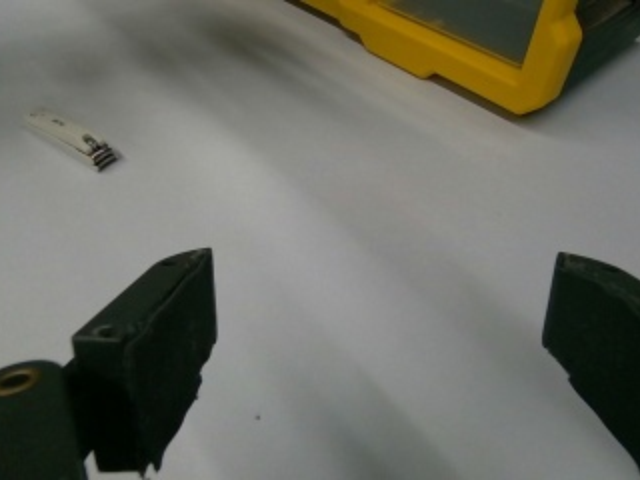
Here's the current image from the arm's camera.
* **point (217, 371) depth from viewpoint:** 157 millimetres.
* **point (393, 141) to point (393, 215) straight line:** 53 millimetres.
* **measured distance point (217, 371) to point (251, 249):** 55 millimetres.
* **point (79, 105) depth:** 272 millimetres.
